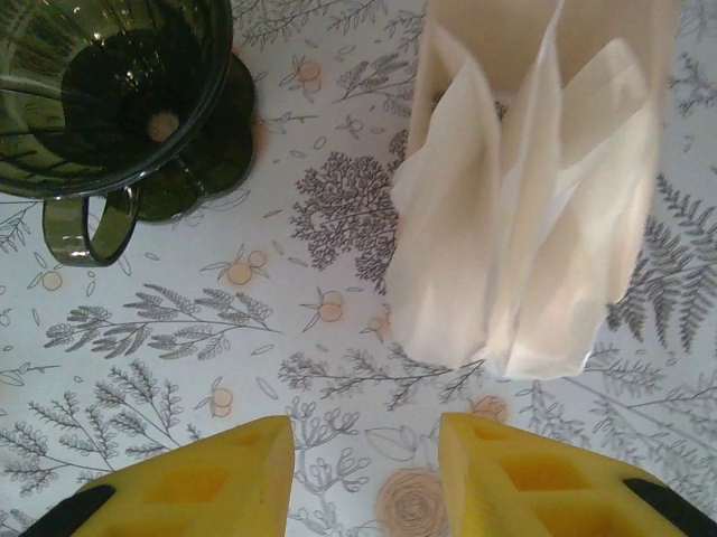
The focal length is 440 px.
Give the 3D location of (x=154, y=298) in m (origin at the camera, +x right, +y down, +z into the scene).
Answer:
(-0.100, 0.014, 0.210)

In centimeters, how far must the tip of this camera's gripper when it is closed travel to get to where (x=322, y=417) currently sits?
12.5

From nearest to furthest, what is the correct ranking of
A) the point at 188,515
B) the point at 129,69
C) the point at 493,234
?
the point at 188,515
the point at 493,234
the point at 129,69

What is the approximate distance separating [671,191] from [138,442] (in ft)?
0.97

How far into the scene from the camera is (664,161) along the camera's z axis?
22.6 centimetres

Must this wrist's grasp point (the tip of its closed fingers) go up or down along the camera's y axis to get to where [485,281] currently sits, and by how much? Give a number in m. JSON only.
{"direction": "up", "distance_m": 0.032}

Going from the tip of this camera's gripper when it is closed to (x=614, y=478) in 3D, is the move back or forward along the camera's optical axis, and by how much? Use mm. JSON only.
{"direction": "back", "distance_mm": 30}

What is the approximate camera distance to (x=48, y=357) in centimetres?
20.6

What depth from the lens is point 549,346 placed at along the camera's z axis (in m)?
0.14

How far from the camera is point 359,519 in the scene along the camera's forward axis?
209mm

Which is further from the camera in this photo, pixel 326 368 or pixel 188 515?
pixel 326 368

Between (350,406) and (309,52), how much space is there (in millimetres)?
178

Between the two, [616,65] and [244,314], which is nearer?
[616,65]

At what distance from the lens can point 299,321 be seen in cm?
21.3

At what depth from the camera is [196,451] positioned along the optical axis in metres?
0.07

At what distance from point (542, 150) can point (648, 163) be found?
0.03 meters

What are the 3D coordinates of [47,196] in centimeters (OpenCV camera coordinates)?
(-9.5, -2.2, 13.1)

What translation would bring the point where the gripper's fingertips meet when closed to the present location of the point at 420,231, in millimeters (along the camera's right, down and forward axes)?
(16, -46, 33)

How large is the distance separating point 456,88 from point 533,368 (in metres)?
0.10

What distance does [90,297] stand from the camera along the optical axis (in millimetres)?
208

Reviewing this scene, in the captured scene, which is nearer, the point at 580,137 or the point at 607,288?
the point at 580,137

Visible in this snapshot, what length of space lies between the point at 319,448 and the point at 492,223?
0.483ft

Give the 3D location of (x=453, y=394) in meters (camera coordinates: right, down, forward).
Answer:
(0.045, 0.062, 0.214)

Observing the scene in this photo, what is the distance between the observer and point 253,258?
0.21 meters

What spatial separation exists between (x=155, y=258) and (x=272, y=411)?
0.09 metres

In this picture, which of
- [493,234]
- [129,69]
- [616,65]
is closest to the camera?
[616,65]

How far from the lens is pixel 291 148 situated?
0.22 metres
